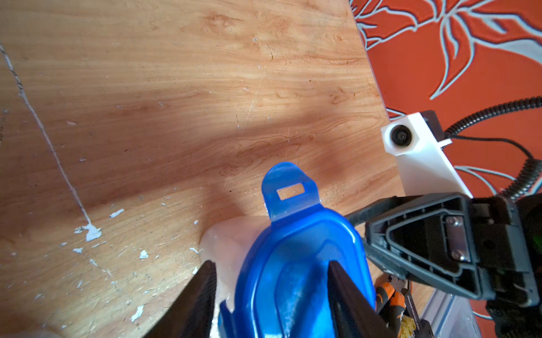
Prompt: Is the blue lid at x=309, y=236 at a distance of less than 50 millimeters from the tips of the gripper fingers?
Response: yes

